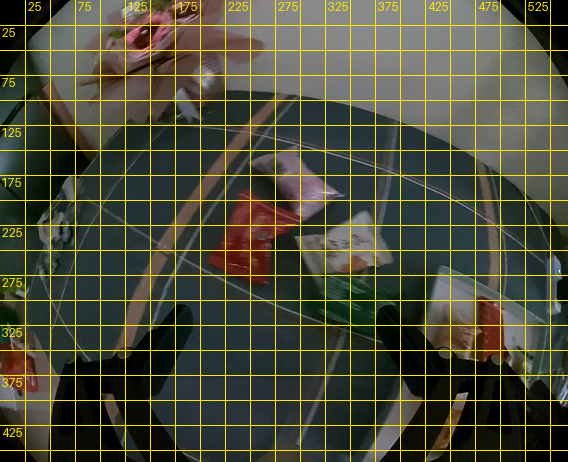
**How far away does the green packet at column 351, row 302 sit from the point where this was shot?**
17.7 centimetres.

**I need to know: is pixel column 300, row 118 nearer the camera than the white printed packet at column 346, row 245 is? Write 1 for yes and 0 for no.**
0

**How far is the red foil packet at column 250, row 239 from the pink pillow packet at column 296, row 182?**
8.3 centimetres.

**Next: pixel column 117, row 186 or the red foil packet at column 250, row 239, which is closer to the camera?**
The red foil packet at column 250, row 239.

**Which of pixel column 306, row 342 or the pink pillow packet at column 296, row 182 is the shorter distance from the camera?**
Pixel column 306, row 342.

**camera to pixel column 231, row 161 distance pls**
29.5 centimetres.

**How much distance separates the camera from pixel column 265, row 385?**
18.0 centimetres.

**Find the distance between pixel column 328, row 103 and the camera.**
34.9 centimetres.

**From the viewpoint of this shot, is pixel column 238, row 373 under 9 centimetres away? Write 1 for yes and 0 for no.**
0

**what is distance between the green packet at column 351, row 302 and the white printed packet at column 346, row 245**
6.2 centimetres.

